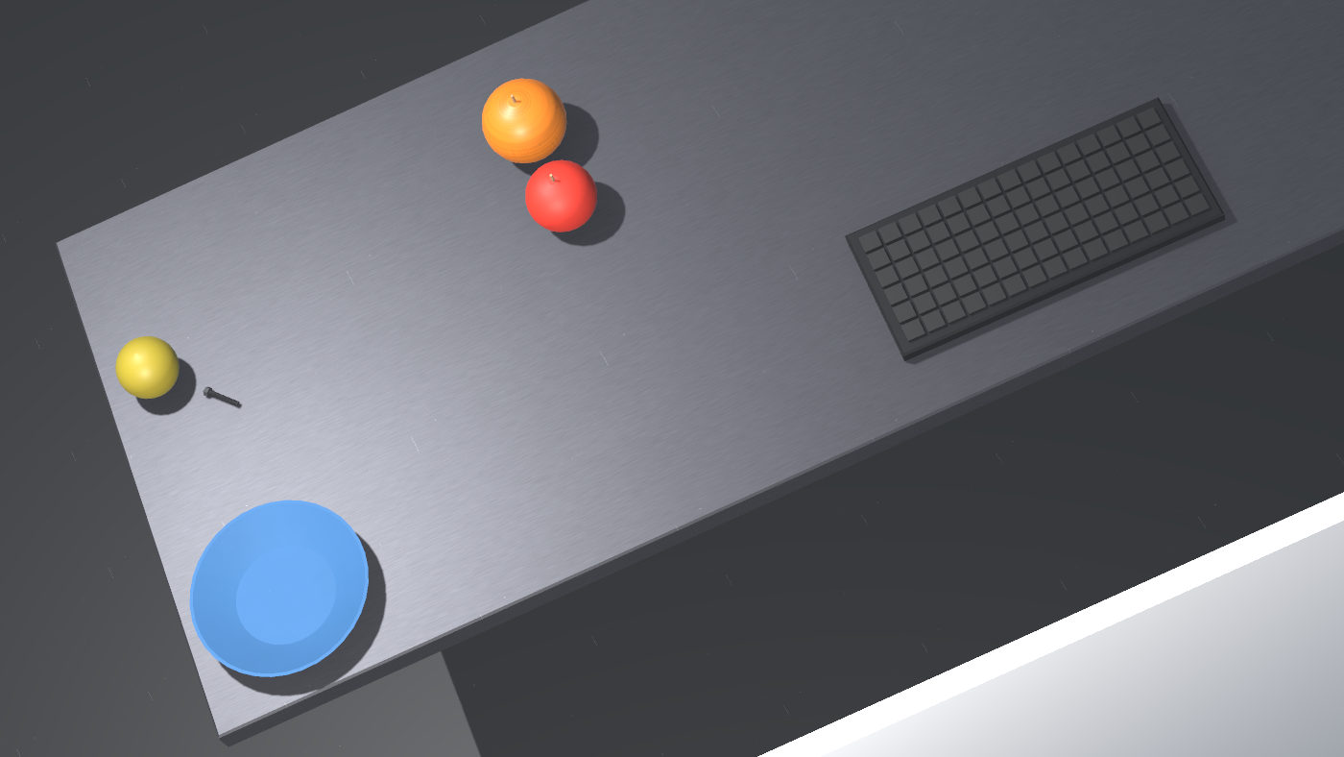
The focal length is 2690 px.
- the plate near (278, 588) / the bolt near (219, 396) distance: 20 cm
- measured depth of the plate near (278, 588): 234 cm
- the keyboard near (1033, 229) z-depth: 233 cm
- the spot at (1020, 215) depth from viewpoint: 233 cm
- the keyboard near (1033, 229) ↔ the ball near (147, 367) distance: 79 cm
- depth at the bolt near (219, 396): 243 cm
- camera range to the ball near (147, 367): 240 cm
- spatial distance the spot at (1063, 217) to the spot at (969, 311): 12 cm
